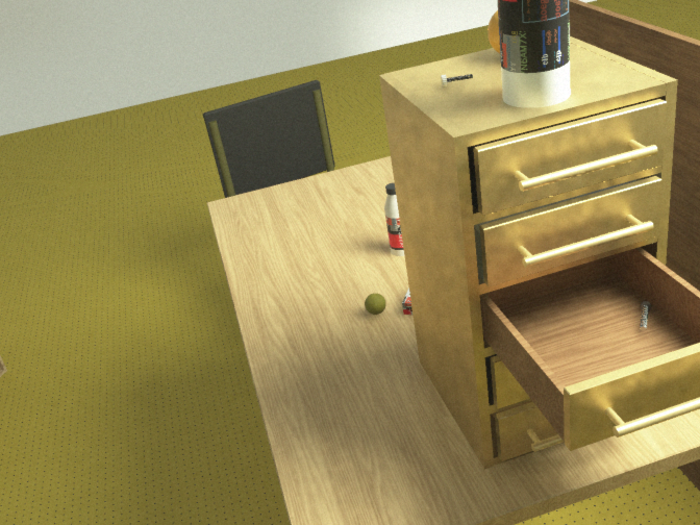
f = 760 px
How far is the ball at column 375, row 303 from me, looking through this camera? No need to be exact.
Approx. 1.4 m
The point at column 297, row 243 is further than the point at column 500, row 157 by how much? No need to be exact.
Approx. 0.9 m
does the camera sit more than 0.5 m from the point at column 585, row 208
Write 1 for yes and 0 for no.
1
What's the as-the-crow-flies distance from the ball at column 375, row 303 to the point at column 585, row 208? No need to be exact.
Approx. 0.6 m
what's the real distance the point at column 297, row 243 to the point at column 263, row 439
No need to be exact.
Approx. 0.9 m
